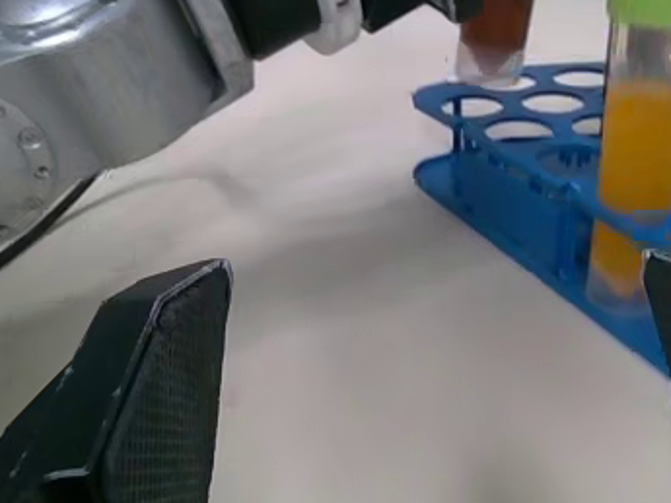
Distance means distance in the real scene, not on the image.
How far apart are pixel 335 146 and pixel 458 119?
96 mm

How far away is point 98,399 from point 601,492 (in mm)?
167

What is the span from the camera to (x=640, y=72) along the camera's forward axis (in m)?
0.223

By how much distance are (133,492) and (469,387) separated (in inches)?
7.24

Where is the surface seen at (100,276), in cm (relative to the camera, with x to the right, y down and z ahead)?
(-9.5, 1.0, 31.6)

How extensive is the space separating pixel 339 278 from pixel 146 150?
10.5 cm

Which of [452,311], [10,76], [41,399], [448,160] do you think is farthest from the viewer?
[448,160]

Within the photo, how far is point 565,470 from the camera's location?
0.675 ft

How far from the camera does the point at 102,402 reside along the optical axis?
0.067m

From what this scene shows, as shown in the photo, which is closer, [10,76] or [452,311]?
[10,76]

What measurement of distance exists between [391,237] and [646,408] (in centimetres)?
13.2

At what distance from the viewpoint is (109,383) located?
6.9 centimetres

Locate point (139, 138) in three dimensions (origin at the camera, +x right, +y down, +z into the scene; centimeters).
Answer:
(-5.4, -3.1, 21.5)

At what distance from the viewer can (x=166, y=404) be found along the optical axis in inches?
2.96

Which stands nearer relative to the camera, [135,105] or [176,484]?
[176,484]

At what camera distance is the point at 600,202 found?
0.831 ft

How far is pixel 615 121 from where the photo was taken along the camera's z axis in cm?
23.6

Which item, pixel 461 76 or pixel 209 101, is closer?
pixel 209 101

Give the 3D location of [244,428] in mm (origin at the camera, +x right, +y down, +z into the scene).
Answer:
(-27, 53, 230)

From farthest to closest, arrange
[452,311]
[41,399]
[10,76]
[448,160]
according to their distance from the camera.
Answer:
[448,160], [452,311], [10,76], [41,399]

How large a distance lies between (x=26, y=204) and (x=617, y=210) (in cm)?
18.0

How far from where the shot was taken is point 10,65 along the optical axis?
193mm

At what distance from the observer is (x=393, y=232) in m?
0.328
